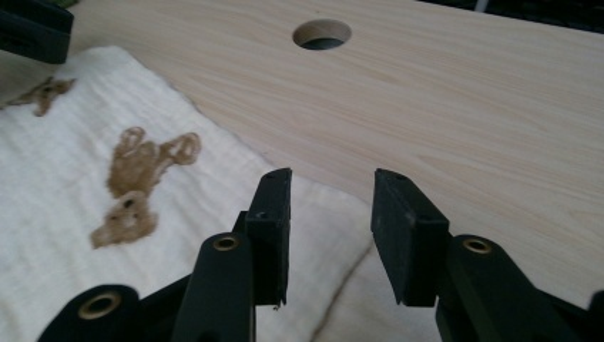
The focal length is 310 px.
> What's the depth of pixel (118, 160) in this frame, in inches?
7.7 in
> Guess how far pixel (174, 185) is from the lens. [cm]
17.9 cm
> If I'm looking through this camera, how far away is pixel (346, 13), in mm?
272 mm
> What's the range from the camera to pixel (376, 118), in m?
0.193 m
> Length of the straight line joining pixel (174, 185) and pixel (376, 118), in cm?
12.8 cm
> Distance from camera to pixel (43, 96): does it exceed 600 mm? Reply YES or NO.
NO
